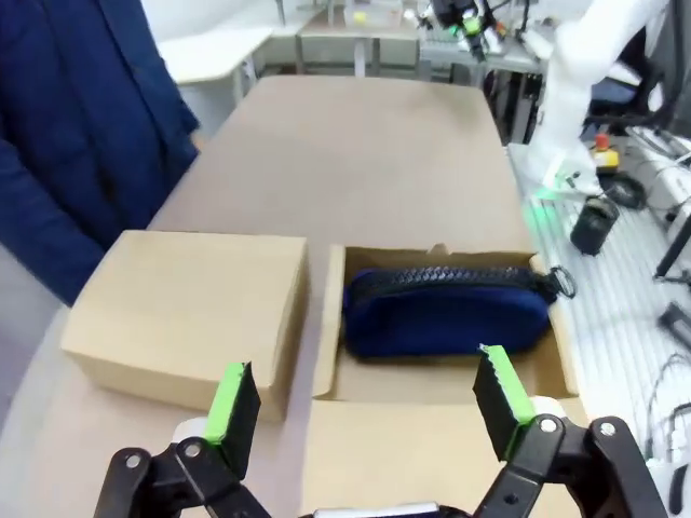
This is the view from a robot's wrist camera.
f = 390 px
The distance between the lens and the open cardboard box at pixel x=437, y=372 is 41.2 centimetres.
The surface at x=547, y=135 and the navy zip pouch at pixel x=443, y=313 sit about 66.2 centimetres from each other.
The depth at the surface at x=353, y=185 is 63.4 centimetres.
The distance of the open cardboard box at pixel x=437, y=372 from the surface at x=469, y=370 is about 3.6 centimetres.
From where the picture was taken, the navy zip pouch at pixel x=443, y=313 is about 36.9 centimetres away.
